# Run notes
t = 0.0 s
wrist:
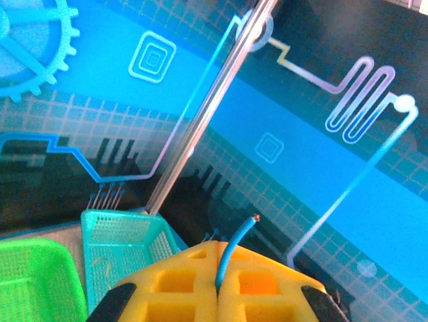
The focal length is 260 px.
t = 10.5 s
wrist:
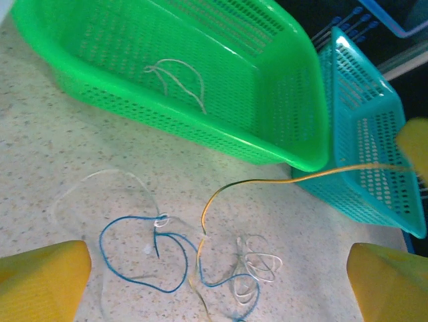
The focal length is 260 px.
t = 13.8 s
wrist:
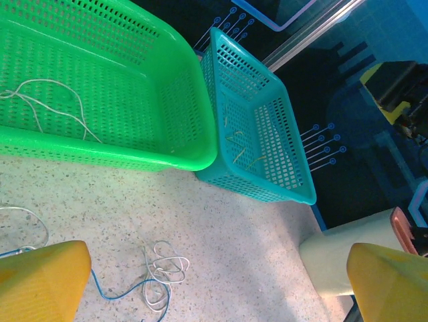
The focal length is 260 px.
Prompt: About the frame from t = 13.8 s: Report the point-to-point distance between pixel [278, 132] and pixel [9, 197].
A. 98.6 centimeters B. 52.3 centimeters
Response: B

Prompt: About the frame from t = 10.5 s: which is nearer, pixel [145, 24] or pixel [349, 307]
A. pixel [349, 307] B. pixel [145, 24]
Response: B

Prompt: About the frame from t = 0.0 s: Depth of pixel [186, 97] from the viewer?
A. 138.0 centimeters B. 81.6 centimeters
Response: B

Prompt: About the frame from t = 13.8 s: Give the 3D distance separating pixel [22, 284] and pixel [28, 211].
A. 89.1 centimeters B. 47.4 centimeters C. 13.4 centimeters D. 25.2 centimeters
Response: D

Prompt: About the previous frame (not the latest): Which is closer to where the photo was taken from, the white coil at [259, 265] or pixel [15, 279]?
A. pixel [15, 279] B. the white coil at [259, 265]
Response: A

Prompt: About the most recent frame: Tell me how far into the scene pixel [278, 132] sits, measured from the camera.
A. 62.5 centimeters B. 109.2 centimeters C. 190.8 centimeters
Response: A

